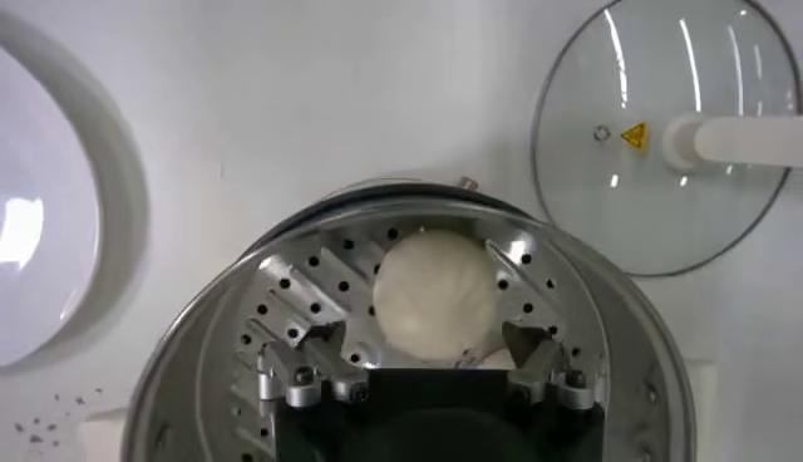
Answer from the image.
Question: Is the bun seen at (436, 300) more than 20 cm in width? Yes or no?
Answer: No.

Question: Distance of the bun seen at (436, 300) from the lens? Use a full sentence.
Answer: The bun seen at (436, 300) sits 232 mm from the camera.

